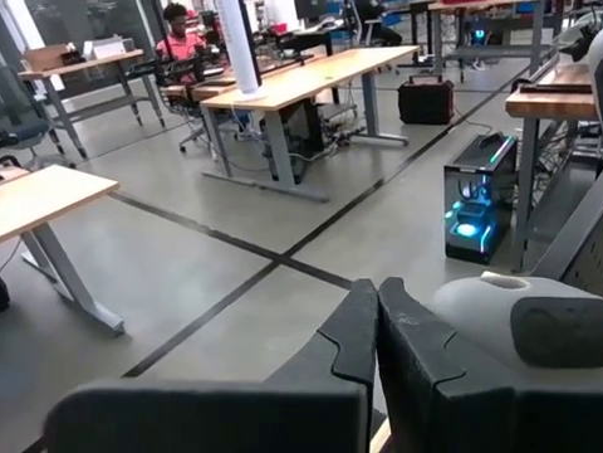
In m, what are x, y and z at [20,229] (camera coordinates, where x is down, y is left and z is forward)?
(0.013, 1.112, 1.724)

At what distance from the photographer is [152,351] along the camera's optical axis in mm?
1978

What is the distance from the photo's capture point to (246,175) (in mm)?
3490

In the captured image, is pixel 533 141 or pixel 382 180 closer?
pixel 533 141

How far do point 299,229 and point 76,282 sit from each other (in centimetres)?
126.7

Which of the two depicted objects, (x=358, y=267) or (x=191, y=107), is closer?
(x=358, y=267)

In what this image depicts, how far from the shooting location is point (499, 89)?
450.5 cm

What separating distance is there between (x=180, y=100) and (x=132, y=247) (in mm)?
1274

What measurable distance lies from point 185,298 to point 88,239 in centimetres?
128.8

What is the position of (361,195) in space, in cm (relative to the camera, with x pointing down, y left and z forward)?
(-22.2, -43.5, 291.4)

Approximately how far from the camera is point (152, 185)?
12.538 ft

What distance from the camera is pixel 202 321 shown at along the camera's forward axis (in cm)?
208.7

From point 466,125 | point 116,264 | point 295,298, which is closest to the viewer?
point 295,298

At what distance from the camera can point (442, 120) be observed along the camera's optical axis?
3797 millimetres

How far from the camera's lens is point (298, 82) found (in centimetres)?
287.9

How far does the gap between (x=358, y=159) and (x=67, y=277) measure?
2297mm

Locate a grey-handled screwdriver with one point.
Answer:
(591, 334)

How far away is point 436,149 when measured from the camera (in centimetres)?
339.1
